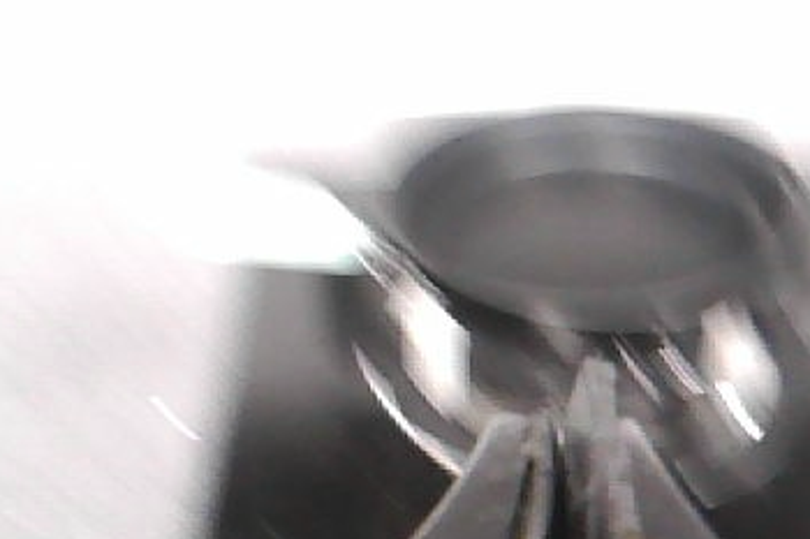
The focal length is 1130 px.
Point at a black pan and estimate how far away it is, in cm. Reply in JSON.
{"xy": [584, 220], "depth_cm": 46.0}
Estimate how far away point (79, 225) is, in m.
0.561
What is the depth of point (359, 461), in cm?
42.4
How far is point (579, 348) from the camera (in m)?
0.371
